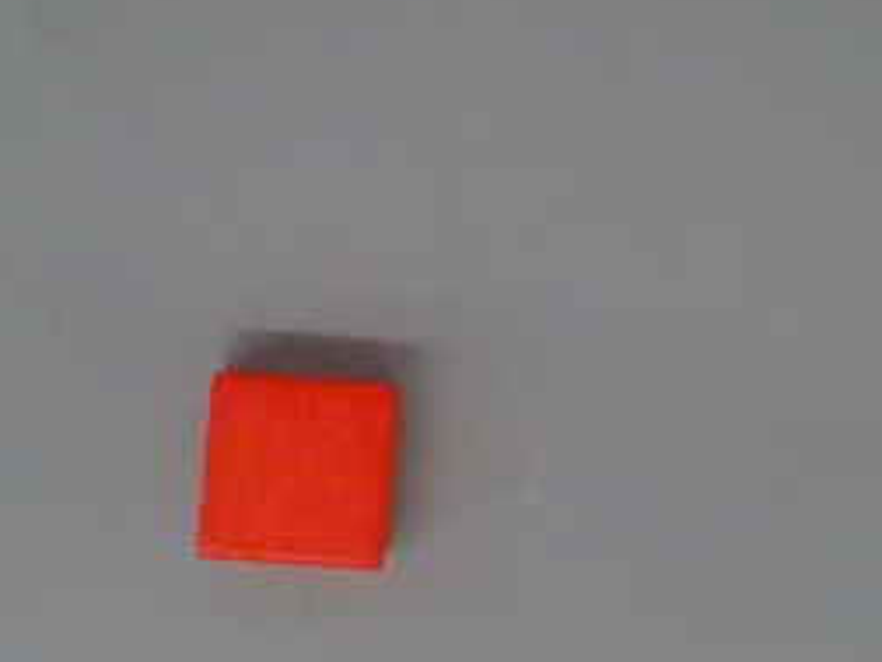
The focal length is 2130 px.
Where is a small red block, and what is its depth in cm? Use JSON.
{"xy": [299, 457], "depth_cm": 50.6}
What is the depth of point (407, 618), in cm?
52.5
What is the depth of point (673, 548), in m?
0.529
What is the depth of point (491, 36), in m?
0.535
